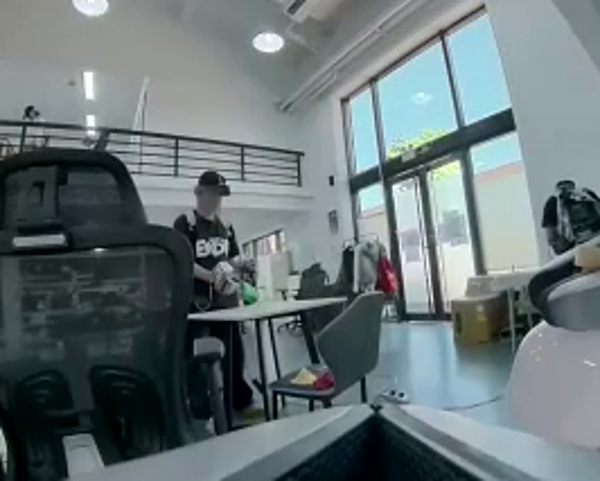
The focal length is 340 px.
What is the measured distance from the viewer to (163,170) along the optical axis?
5519 mm

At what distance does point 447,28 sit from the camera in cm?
410.1

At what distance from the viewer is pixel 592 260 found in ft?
0.460

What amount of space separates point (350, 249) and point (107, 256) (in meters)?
4.952

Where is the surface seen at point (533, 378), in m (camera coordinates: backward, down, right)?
(-0.155, 0.080, 0.128)

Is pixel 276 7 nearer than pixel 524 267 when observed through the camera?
No

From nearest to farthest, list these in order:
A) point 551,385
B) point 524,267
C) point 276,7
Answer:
point 551,385 → point 524,267 → point 276,7

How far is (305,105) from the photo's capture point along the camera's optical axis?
647.1cm

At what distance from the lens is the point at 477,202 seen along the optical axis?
13.221 ft

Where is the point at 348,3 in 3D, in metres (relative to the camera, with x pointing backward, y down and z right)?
(-4.790, -3.815, 0.620)

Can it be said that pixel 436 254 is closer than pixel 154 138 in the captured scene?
Yes

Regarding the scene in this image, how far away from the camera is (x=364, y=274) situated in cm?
523.6

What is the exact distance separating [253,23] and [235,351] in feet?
18.482

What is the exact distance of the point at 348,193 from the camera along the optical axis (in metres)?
5.886

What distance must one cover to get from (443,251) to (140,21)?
6.172 meters

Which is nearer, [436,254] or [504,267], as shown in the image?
[504,267]

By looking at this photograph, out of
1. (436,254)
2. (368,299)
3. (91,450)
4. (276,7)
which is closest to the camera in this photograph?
(91,450)

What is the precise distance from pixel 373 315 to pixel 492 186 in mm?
3340

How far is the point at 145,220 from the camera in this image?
668mm

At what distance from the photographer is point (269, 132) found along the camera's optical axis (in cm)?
637.4

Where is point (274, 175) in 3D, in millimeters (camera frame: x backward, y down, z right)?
(-6444, -1227, -506)

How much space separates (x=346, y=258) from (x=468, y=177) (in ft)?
7.539

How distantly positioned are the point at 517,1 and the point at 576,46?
990mm
